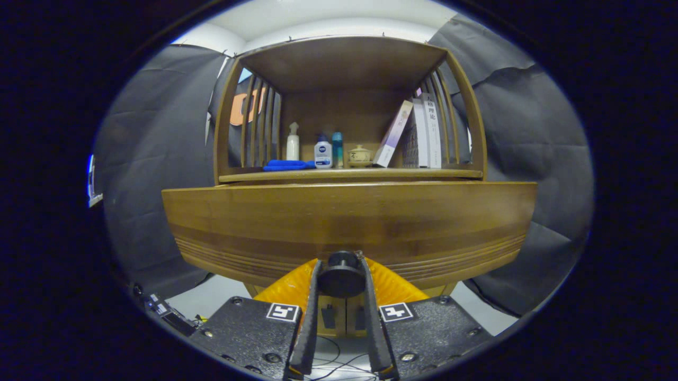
Measure the drawer at column 350, row 228 to the spot at pixel column 365, row 202, straight line. Report lengths in centimeters. No need to be exact. Say it as you would aloud.
=> Three centimetres
Measure the spot at pixel column 421, row 253 to the spot at pixel column 458, row 126, straight line. Report lengths in centimeters. No need to be exact. Say it as you would aloud.
=> One hundred six centimetres
Measure the spot at pixel column 238, row 108 to the spot at pixel column 395, row 208, straight line. Report lengths in centimeters. No need to be exact. Say it as you would aloud.
=> One hundred twenty-five centimetres
Measure the spot at pixel column 285, row 224 to the spot at pixel column 252, row 155, straight line. Report lengths in centimeters. No need to be exact. Say it as you would aloud.
=> Thirty-eight centimetres
Find the distance between the drawer at column 350, row 228 and the camera. Report lengths in centimeters. No need to be exact. Say it as you would aloud.
=> Fourteen centimetres
How far from the camera would you say the spot at pixel column 285, row 224 is? Report lengths in centimeters. No need to be exact. Say it as you would aloud.
=> Fifteen centimetres
The spot at pixel column 238, row 108 and the spot at pixel column 395, row 208: which is further from the camera?
=> The spot at pixel column 238, row 108
